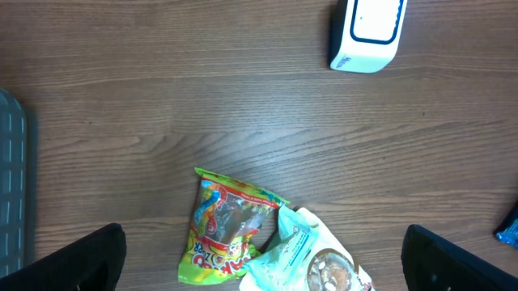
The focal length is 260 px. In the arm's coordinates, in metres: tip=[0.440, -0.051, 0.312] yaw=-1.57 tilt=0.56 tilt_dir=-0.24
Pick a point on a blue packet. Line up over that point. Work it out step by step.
Blue packet: pixel (272, 267)
Going straight down, the gripper lands at: (230, 186)
Gap right in the image ≈ 0.056 m
Gap up in the image ≈ -0.104 m
Image right, in the arm's axes = (cos(yaw), sin(yaw)) = (cos(-1.57), sin(-1.57)) = (0.001, -1.000)
Image up, in the arm's axes = (-sin(yaw), cos(yaw)) = (1.000, 0.001)
Move = gap right × image right + gap up × image up = 0.056 × (0.001, -1.000) + (-0.104) × (1.000, 0.001) = (-0.104, -0.056) m
Goal = tip + move = (0.440, -0.051) + (-0.104, -0.056) = (0.336, -0.107) m
Length of the move = √((-0.104)² + (-0.056)²) = 0.118 m
Lined up before moving (within 0.02 m)? 0.118 ≥ 0.02, so no
